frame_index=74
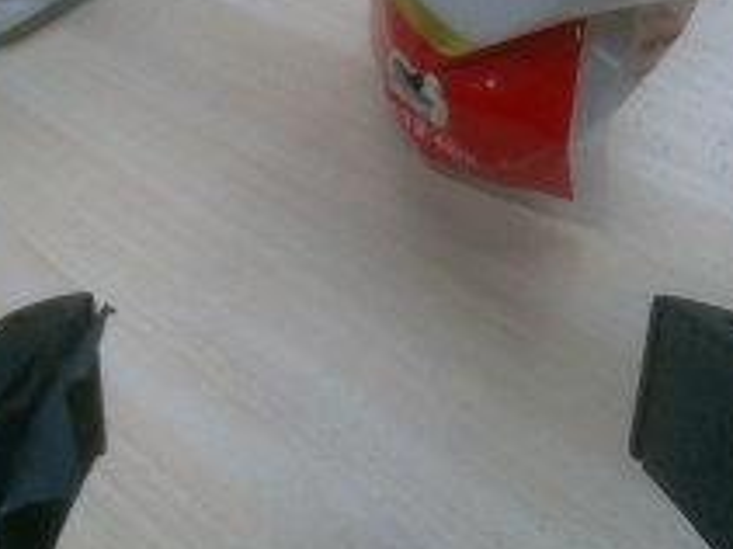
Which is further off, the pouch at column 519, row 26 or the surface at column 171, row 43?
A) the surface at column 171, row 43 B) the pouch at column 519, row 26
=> A
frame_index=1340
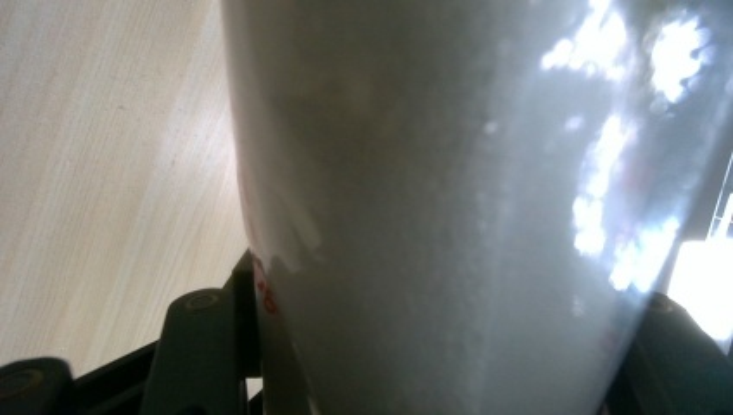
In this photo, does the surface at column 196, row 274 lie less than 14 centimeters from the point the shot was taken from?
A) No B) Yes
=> A
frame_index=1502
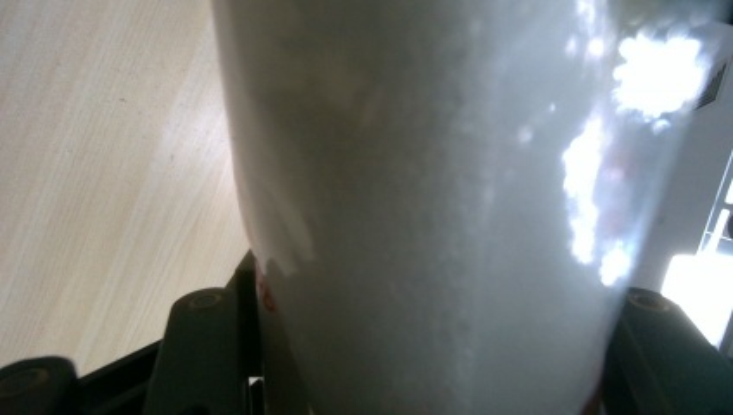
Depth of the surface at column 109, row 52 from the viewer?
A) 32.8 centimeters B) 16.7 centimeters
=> B
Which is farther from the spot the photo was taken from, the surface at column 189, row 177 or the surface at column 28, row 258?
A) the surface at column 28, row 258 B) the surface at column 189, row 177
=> B
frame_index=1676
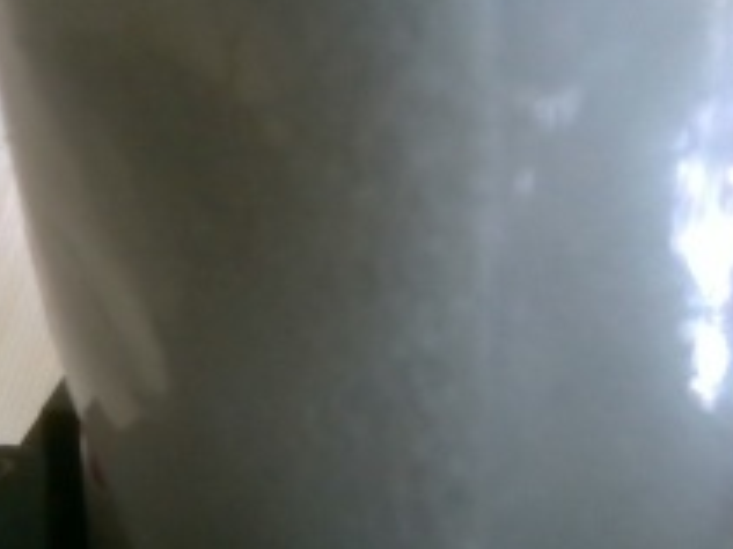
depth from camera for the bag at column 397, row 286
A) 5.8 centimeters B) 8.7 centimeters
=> A
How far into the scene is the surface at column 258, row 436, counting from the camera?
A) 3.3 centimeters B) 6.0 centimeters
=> B
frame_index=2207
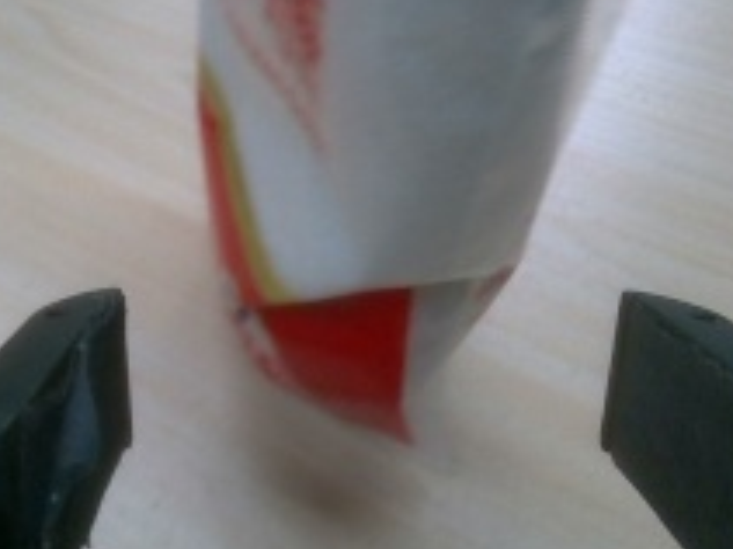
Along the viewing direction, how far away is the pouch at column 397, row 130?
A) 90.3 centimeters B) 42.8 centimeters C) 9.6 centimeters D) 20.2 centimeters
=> C
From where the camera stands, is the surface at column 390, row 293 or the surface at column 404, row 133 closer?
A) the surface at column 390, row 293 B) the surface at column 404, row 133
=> B
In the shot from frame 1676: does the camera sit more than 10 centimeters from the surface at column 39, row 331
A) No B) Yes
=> B
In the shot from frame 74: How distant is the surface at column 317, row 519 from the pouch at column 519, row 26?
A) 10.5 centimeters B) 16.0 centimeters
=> A
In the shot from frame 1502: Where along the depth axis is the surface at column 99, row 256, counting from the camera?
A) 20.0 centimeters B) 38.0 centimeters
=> A
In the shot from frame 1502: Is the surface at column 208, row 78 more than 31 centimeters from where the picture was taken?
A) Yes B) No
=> B
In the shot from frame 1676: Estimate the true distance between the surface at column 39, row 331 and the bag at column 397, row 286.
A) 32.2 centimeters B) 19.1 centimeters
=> A
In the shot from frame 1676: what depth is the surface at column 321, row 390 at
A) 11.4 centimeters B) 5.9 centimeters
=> B
